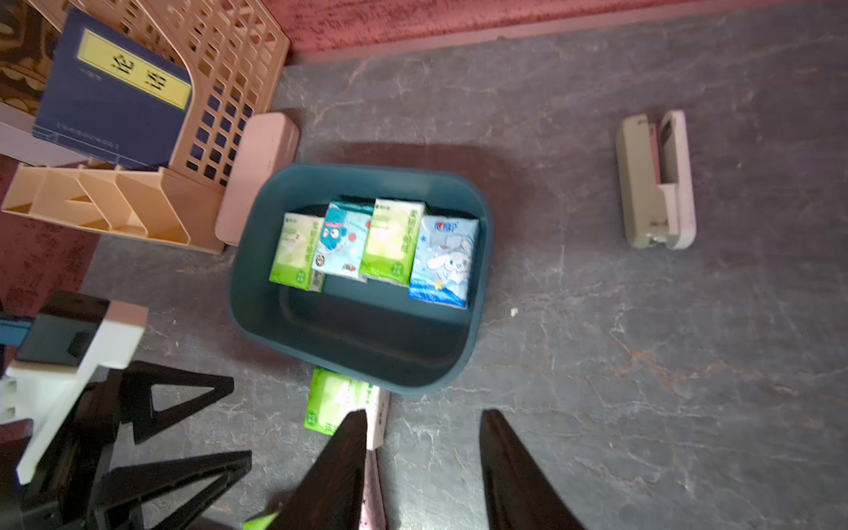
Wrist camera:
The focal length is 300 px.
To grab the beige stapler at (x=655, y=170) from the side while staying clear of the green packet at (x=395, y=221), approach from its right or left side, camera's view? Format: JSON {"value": "right"}
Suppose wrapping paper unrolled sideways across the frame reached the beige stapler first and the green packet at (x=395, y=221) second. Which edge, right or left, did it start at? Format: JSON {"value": "right"}
